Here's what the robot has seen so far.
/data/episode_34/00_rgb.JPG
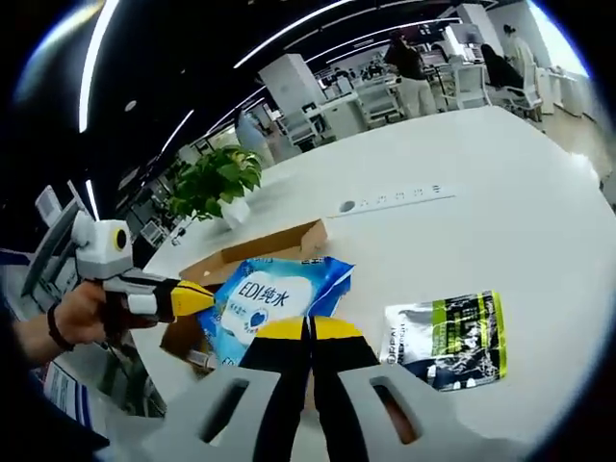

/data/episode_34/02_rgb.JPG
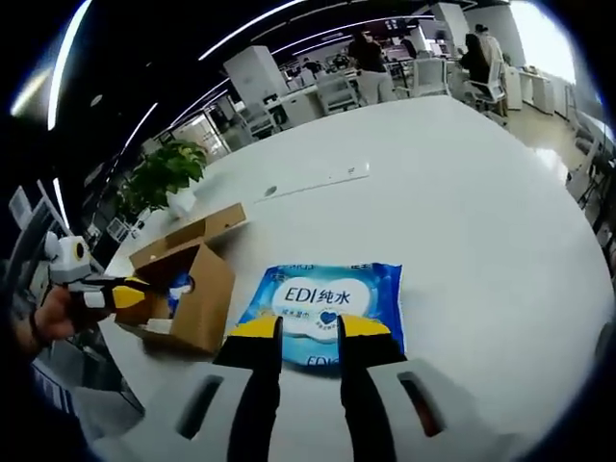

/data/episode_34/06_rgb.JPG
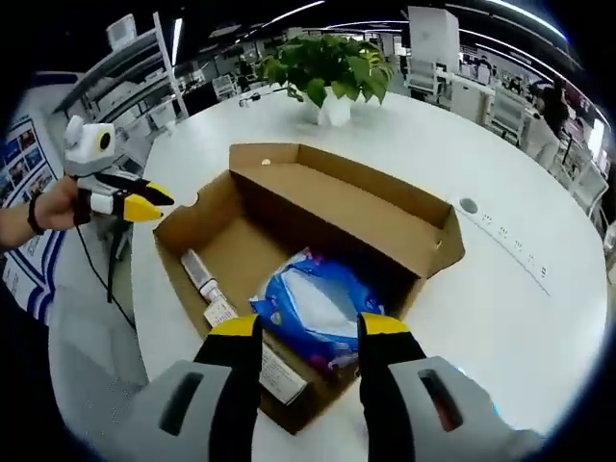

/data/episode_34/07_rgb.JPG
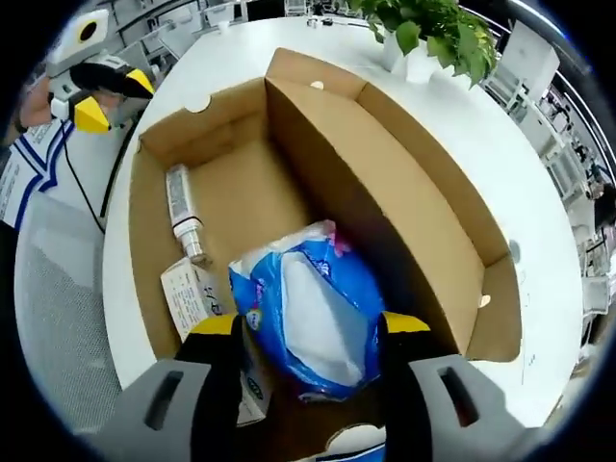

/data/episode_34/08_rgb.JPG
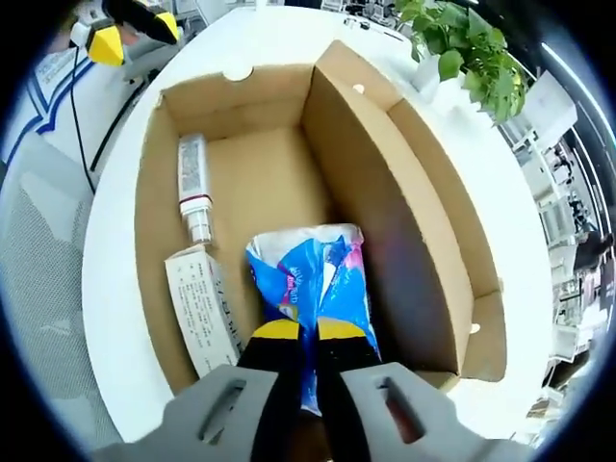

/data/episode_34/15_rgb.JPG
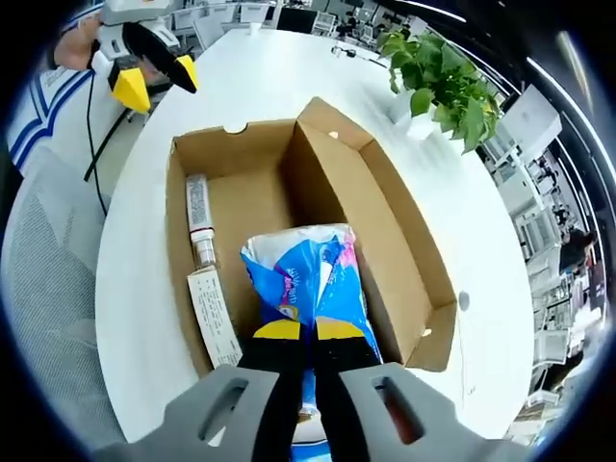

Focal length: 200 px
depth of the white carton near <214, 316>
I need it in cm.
About 14 centimeters from the camera.

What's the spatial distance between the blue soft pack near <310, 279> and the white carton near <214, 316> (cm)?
Somewhere around 9 centimeters.

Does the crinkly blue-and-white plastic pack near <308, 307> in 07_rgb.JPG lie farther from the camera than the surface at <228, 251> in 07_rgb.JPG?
No.

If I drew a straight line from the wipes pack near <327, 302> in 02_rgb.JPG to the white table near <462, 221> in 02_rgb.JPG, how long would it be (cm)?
Approximately 22 centimeters.

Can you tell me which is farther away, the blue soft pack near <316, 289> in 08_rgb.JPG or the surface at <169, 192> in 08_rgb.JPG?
The farther one is the surface at <169, 192> in 08_rgb.JPG.

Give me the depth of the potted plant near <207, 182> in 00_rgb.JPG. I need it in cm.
59 centimeters from the camera.

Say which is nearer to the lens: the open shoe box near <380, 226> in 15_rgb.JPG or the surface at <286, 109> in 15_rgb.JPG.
The nearer one is the open shoe box near <380, 226> in 15_rgb.JPG.

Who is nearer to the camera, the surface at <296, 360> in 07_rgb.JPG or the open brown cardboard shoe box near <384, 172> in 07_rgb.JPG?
The nearer one is the surface at <296, 360> in 07_rgb.JPG.

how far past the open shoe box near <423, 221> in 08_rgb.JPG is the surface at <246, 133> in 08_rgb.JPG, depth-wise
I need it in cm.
About 9 centimeters further away.

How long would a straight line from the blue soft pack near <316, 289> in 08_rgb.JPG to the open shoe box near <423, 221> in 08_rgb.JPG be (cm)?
I get 8 centimeters.

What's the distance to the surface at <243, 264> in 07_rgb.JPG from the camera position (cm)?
That's 15 centimeters.

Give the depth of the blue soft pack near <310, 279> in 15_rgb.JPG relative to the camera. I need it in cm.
11 centimeters, roughly.

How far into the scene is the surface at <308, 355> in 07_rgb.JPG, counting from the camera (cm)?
That's 10 centimeters.

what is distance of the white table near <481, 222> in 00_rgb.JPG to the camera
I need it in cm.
Its depth is about 24 centimeters.

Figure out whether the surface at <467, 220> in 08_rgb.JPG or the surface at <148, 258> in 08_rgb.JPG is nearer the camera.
The surface at <148, 258> in 08_rgb.JPG.

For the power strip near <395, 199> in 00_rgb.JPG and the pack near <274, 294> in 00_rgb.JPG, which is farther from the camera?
The power strip, by depth.

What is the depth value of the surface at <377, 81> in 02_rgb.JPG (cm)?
Roughly 186 centimeters from the viewpoint.

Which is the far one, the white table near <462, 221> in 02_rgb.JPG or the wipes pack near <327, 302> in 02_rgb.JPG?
My answer is the white table.

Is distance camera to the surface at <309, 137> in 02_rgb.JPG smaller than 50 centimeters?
No.

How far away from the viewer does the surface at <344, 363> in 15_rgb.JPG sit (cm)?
I'd say 6 centimeters.

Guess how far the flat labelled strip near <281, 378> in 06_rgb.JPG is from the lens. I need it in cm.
It's 12 centimeters away.

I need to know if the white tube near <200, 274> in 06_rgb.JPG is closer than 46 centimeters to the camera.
Yes.

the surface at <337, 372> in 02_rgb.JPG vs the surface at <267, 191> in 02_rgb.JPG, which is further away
Farther: the surface at <267, 191> in 02_rgb.JPG

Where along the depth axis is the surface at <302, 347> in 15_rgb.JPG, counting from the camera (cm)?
The depth is 8 centimeters.

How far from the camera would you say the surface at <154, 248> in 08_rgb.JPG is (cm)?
Approximately 9 centimeters.

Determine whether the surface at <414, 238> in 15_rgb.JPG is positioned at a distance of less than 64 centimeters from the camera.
Yes.

